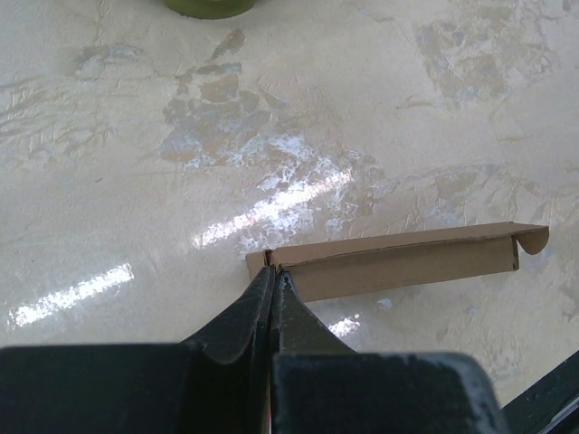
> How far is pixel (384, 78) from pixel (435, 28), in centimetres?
7.6 cm
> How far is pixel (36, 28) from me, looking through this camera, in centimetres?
23.2 cm
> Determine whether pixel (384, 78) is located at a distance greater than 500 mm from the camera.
No
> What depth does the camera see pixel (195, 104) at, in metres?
0.246 m
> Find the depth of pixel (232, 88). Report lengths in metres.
0.254 m
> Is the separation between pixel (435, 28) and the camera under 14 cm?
No
